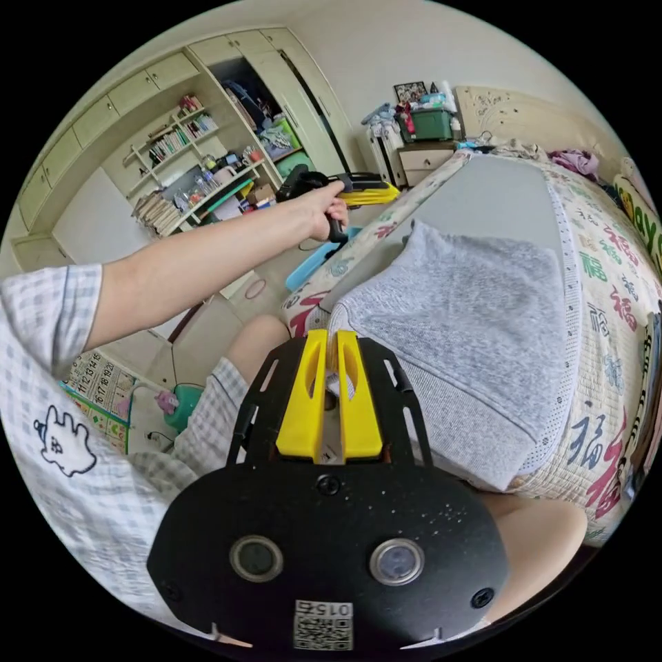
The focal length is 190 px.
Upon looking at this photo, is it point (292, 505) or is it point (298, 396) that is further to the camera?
point (298, 396)

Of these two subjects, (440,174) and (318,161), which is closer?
(440,174)

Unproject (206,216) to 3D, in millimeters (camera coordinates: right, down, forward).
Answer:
(-1410, -1320, 1645)

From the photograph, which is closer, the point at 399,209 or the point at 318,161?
the point at 399,209

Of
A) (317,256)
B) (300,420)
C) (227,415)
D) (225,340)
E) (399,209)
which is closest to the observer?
(300,420)

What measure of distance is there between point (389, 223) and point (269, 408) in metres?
0.678

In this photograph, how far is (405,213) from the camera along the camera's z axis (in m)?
0.592

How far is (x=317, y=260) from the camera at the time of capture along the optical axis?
1190 millimetres

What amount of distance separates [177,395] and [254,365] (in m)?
1.307

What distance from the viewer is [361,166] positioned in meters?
2.220

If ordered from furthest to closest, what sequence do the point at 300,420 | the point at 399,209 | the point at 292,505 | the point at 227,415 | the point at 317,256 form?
the point at 317,256
the point at 399,209
the point at 227,415
the point at 300,420
the point at 292,505

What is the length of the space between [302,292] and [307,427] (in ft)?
1.486

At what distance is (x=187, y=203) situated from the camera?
1402 millimetres

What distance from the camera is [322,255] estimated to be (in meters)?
1.194

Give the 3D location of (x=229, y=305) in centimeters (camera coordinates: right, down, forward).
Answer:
(-118.0, -34.7, 199.9)

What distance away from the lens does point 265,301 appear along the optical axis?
169.6cm

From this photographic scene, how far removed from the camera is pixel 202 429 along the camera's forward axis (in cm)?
31.1

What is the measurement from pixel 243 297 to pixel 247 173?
143.8cm

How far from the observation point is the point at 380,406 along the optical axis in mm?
73

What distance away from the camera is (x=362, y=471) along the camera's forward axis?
4.8 cm

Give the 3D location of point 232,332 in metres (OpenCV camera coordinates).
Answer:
(-0.939, -0.044, 1.667)

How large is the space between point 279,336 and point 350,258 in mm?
291

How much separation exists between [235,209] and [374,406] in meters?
2.676
